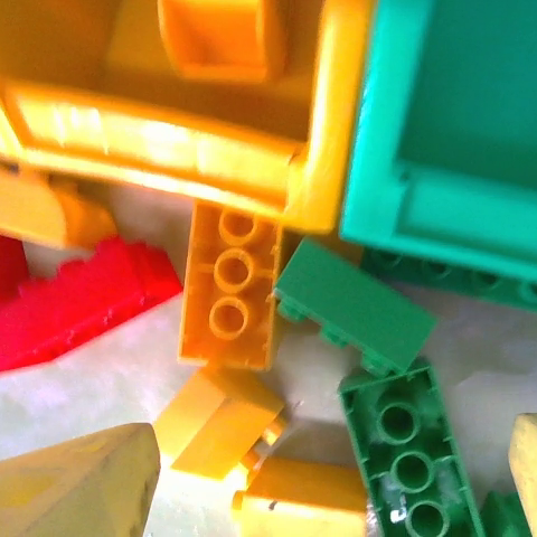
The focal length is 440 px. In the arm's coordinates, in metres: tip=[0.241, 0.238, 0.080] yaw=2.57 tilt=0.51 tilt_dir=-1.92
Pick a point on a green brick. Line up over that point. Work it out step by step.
Green brick: pixel (360, 313)
Spot straight below the gripper: (351, 390)
Error right in the picture: about 0.004 m
Error up in the picture: about 0.025 m
Picture right, in the arm's axes = (cos(yaw), sin(yaw)) = (cos(2.57), sin(2.57)) = (-0.841, 0.541)
Picture up, in the arm's axes = (-sin(yaw), cos(yaw)) = (-0.541, -0.841)
Move = error right * picture right + error up * picture up = 0.004 * (-0.841, 0.541) + 0.025 * (-0.541, -0.841) = (-0.017, -0.019) m
Goal = tip + move = (0.241, 0.238) + (-0.017, -0.019) = (0.224, 0.219) m
Distance to move = sqrt((-0.017)^2 + (-0.019)^2) = 0.025 m
Lined up before moving (within 0.02 m)? 0.025 >= 0.02, so no
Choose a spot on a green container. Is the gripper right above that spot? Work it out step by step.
Green container: pixel (517, 145)
Spot straight below the gripper: (351, 390)
Error right in the picture: about 0.062 m
Error up in the picture: about 0.084 m
Picture right, in the arm's axes = (cos(yaw), sin(yaw)) = (cos(2.57), sin(2.57)) = (-0.841, 0.541)
Picture up, in the arm's axes = (-sin(yaw), cos(yaw)) = (-0.541, -0.841)
Move = error right * picture right + error up * picture up = 0.062 * (-0.841, 0.541) + 0.084 * (-0.541, -0.841) = (-0.098, -0.037) m
Goal = tip + move = (0.241, 0.238) + (-0.098, -0.037) = (0.143, 0.201) m
Distance to move = sqrt((-0.098)^2 + (-0.037)^2) = 0.105 m
Lined up (within 0.02 m)? 0.105 >= 0.02, so no
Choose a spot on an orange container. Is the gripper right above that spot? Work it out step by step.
Orange container: pixel (77, 111)
Spot straight below the gripper: (351, 390)
Error right in the picture: about -0.077 m
Error up in the picture: about 0.088 m
Picture right, in the arm's axes = (cos(yaw), sin(yaw)) = (cos(2.57), sin(2.57)) = (-0.841, 0.541)
Picture up, in the arm's axes = (-sin(yaw), cos(yaw)) = (-0.541, -0.841)
Move = error right * picture right + error up * picture up = -0.077 * (-0.841, 0.541) + 0.088 * (-0.541, -0.841) = (0.017, -0.116) m
Goal = tip + move = (0.241, 0.238) + (0.017, -0.116) = (0.258, 0.122) m
Distance to move = sqrt(0.017^2 + (-0.116)^2) = 0.117 m
Lined up (within 0.02 m)? 0.117 >= 0.02, so no
